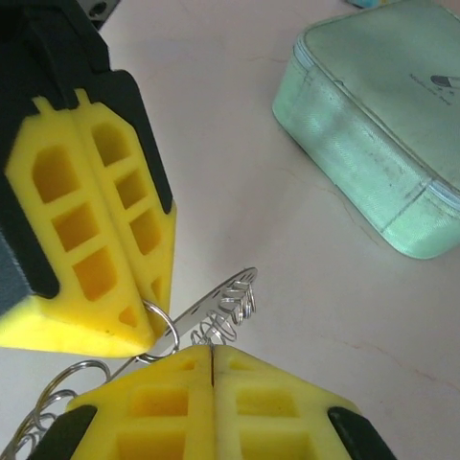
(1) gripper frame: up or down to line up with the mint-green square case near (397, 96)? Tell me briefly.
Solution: Move the gripper up.
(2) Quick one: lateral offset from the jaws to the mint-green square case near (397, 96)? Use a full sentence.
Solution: I need to move sideways to line up with the mint-green square case, and the move is 17.3 cm right.
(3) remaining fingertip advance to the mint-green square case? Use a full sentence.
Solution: The approach-axis offset between the TCP and the mint-green square case is 30.1 cm.
